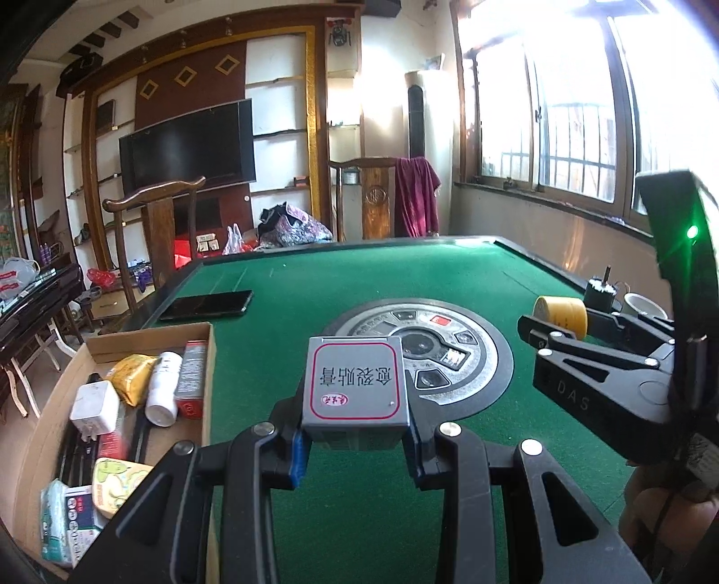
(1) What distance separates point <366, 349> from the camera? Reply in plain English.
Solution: Looking through the camera, point <366, 349> is about 3.9 in away.
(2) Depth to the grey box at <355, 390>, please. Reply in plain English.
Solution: The grey box at <355, 390> sits 3.4 in from the camera.
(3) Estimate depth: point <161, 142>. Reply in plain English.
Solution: The image puts point <161, 142> at a depth of 58.8 in.
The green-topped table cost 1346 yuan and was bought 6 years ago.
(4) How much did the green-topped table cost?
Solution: The green-topped table cost 1346 yuan.
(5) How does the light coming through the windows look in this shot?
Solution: Very bright and overexposed
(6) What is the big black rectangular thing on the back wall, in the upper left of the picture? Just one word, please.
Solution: Television
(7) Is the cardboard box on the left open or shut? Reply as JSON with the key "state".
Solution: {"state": "open"}
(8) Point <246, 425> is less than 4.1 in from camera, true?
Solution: Nope
